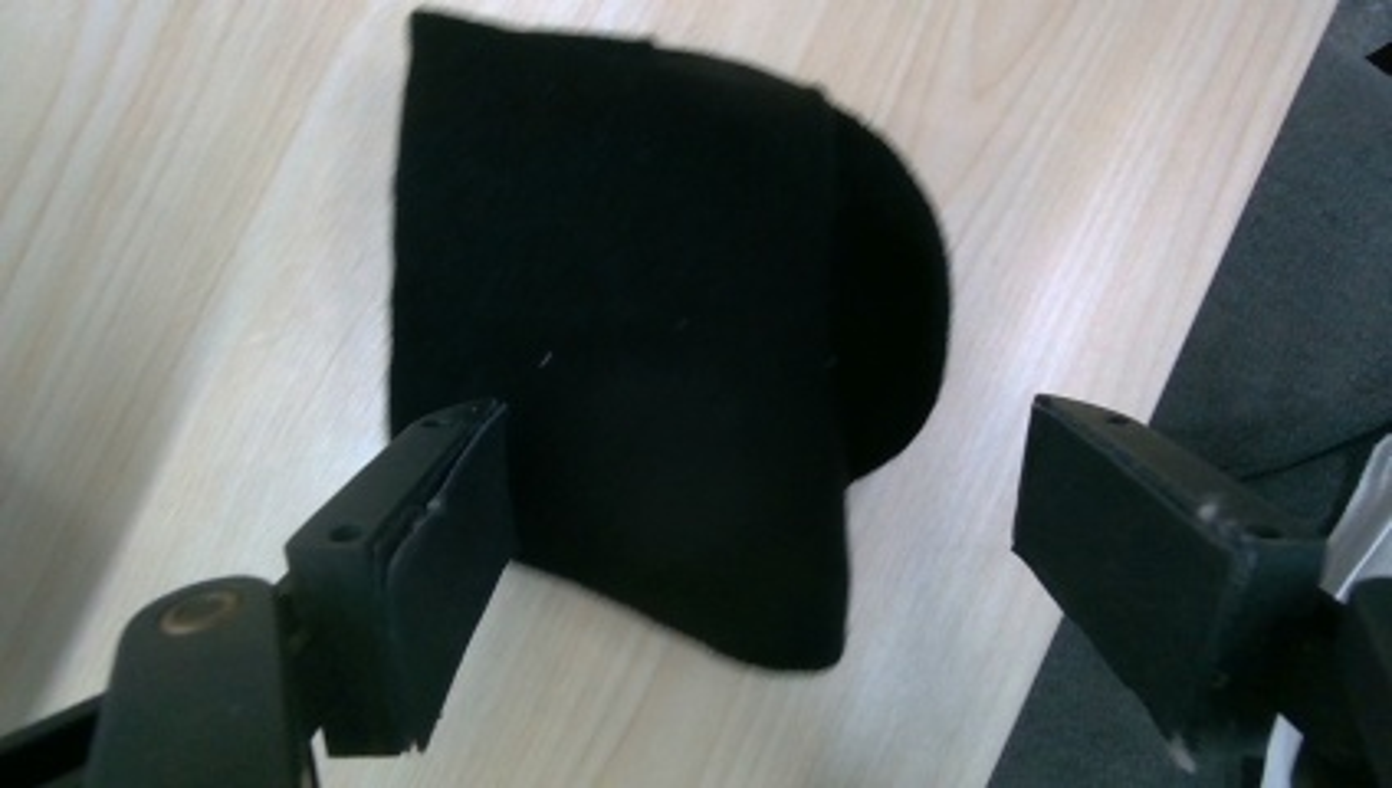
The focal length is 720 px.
The cloth less wide than 70 mm?
1. No
2. Yes
1
Can you tell how far the cloth is from the camera?
1. 71 mm
2. 134 mm
2
